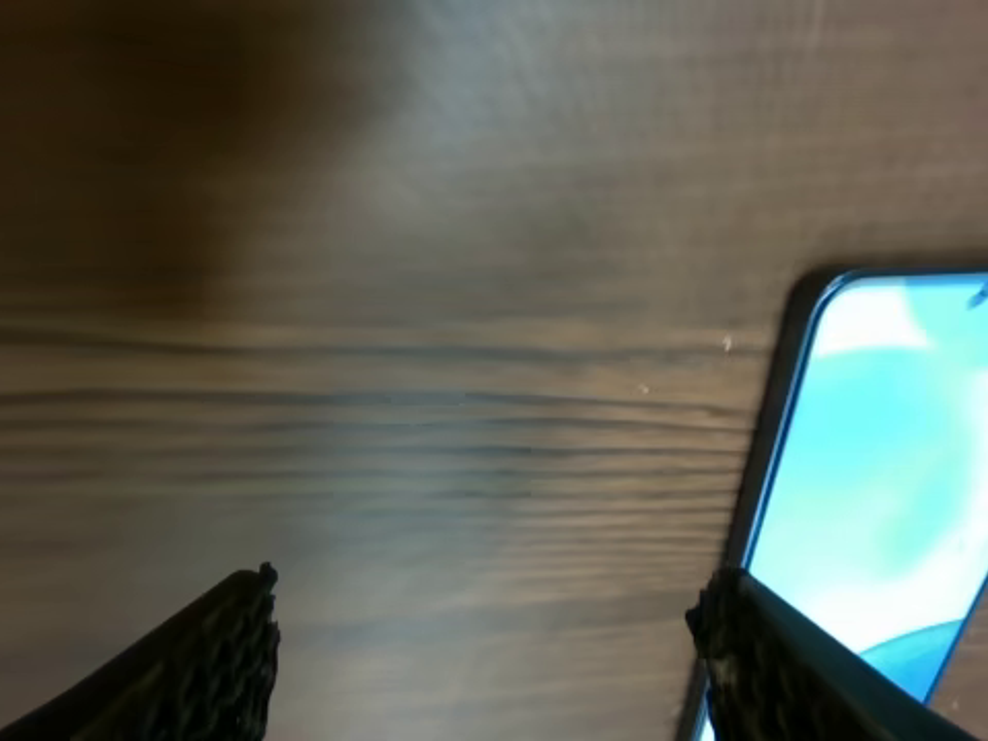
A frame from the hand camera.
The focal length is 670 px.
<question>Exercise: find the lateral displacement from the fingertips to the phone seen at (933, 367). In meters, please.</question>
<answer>right: 0.099</answer>
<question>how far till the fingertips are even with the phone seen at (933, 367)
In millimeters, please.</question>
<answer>56</answer>
